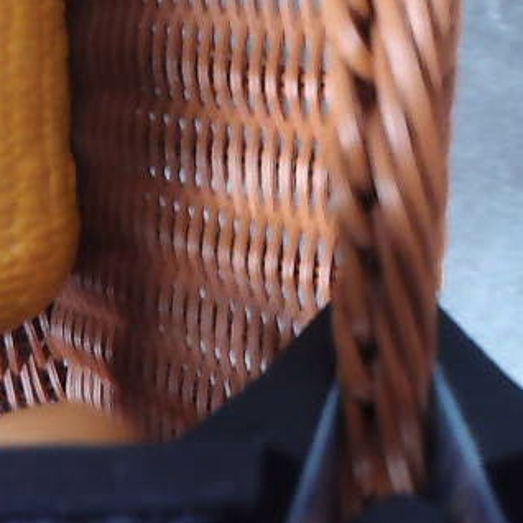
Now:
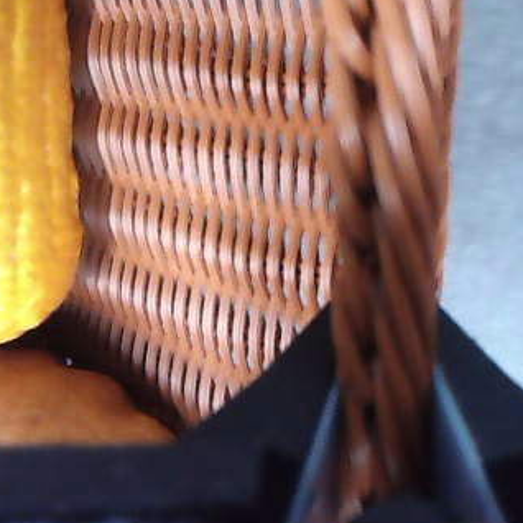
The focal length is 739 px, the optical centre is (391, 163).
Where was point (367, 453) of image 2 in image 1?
moved
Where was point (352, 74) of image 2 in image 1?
moved
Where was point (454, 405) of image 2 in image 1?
on the gripper
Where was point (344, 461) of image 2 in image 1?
on the gripper
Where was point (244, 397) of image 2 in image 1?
on the gripper
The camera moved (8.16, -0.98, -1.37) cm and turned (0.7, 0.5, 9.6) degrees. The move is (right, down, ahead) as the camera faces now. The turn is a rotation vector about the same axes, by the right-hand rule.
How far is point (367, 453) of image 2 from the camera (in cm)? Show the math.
Match in image 1: it moved, so can't triangulate
Depth ≈ 10.0 cm
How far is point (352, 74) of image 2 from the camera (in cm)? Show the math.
Match in image 1: it moved, so can't triangulate
Depth ≈ 9.2 cm
